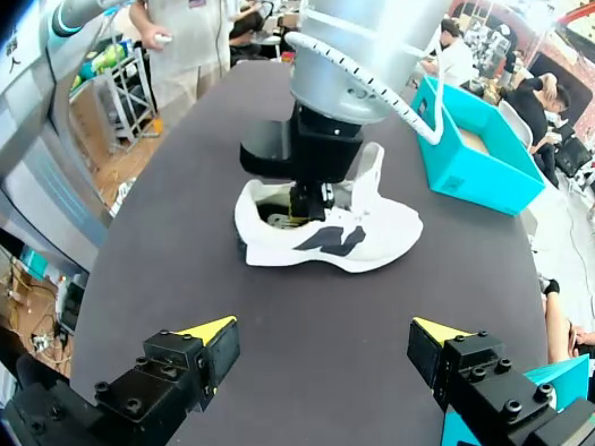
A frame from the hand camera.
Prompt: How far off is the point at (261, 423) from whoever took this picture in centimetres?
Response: 23.0 centimeters

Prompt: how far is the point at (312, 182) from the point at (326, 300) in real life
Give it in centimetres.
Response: 17.6 centimeters

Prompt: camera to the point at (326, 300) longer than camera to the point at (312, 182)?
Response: yes

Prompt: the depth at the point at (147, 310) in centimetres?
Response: 30.1 centimeters

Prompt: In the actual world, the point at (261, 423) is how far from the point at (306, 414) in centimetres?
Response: 6.3 centimeters

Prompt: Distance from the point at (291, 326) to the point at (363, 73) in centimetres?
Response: 30.4 centimeters

